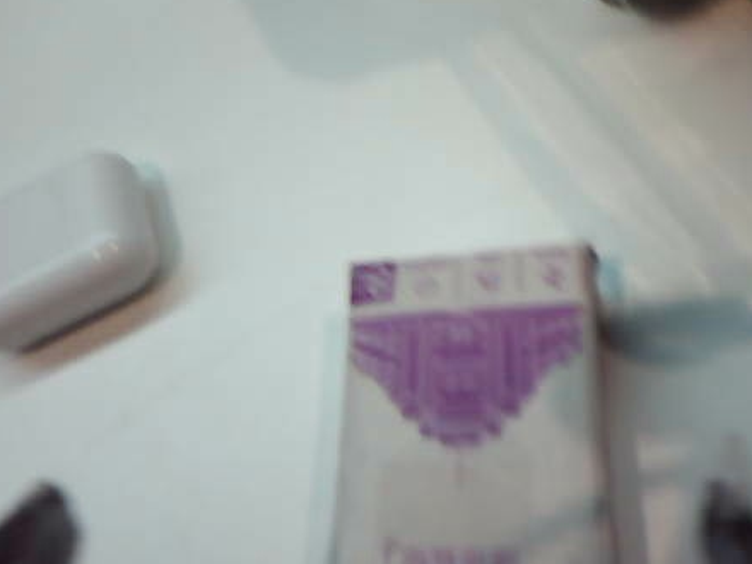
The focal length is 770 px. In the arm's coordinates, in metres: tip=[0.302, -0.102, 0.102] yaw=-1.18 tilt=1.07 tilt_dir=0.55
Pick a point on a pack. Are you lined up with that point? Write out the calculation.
Pack: at (479, 453)
Where the gripper would land if lowered vertically: (478, 556)
Gap right in the picture ≈ 0.001 m
Gap up in the picture ≈ 0.017 m
Picture right, in the arm's axes = (cos(yaw), sin(yaw)) = (cos(-1.18), sin(-1.18)) = (0.381, -0.925)
Picture up, in the arm's axes = (-sin(yaw), cos(yaw)) = (0.925, 0.381)
Move = gap right × picture right + gap up × picture up = 0.001 × (0.381, -0.925) + 0.017 × (0.925, 0.381) = (0.016, 0.006) m
Target = tip + move = (0.302, -0.102) + (0.016, 0.006) = (0.318, -0.096) m
Distance to move = √(0.016² + 0.006²) = 0.017 m
Lined up (within 0.02 m)? 0.017 < 0.02, so yes
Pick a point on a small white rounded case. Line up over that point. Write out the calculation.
Small white rounded case: at (58, 248)
Where the gripper would land if lowered vertically: (478, 556)
Gap right in the picture ≈ -0.112 m
Gap up in the picture ≈ 0.073 m
Picture right, in the arm's axes = (cos(yaw), sin(yaw)) = (cos(-1.18), sin(-1.18)) = (0.381, -0.925)
Picture up, in the arm's axes = (-sin(yaw), cos(yaw)) = (0.925, 0.381)
Move = gap right × picture right + gap up × picture up = -0.112 × (0.381, -0.925) + 0.073 × (0.925, 0.381) = (0.025, 0.131) m
Target = tip + move = (0.302, -0.102) + (0.025, 0.131) = (0.327, 0.029) m
Distance to move = √(0.025² + 0.131²) = 0.133 m
Lined up already (within 0.02 m)? 0.133 ≥ 0.02, so no
